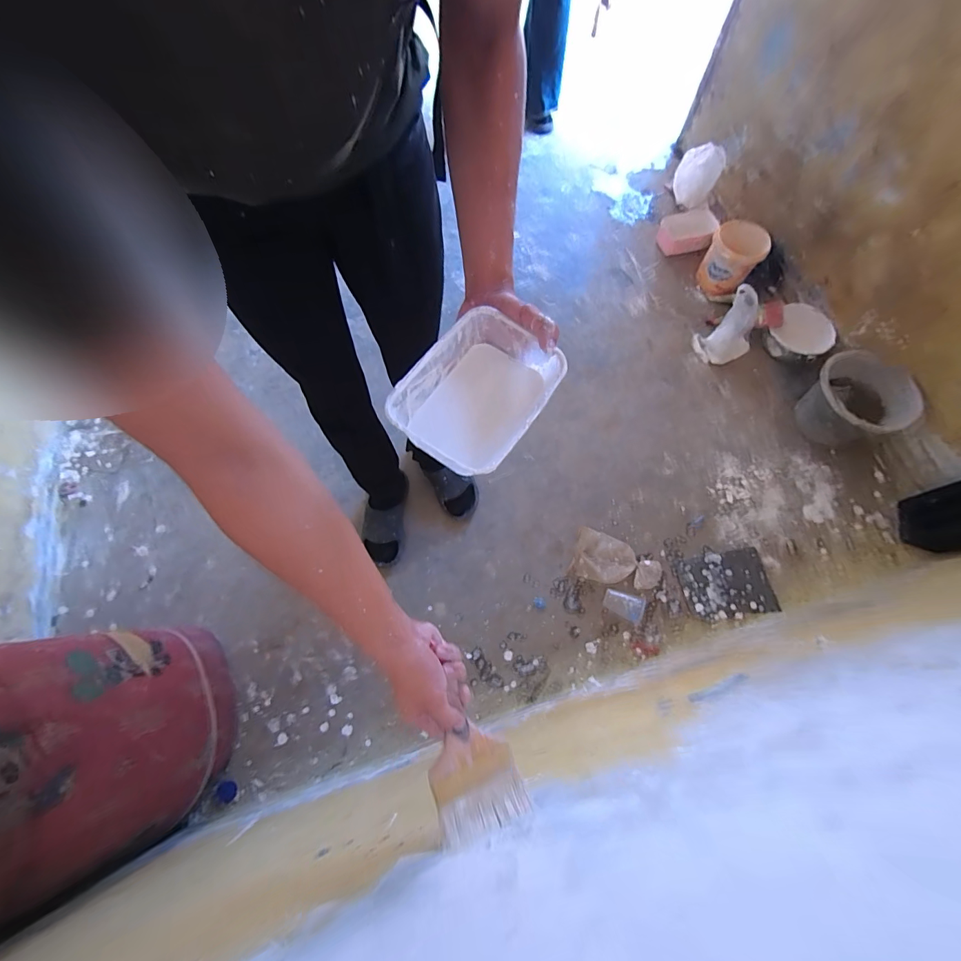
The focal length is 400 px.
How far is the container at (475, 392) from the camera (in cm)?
41.1
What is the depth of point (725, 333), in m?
1.163
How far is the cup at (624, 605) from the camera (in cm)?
101.6
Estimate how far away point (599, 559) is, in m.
1.060
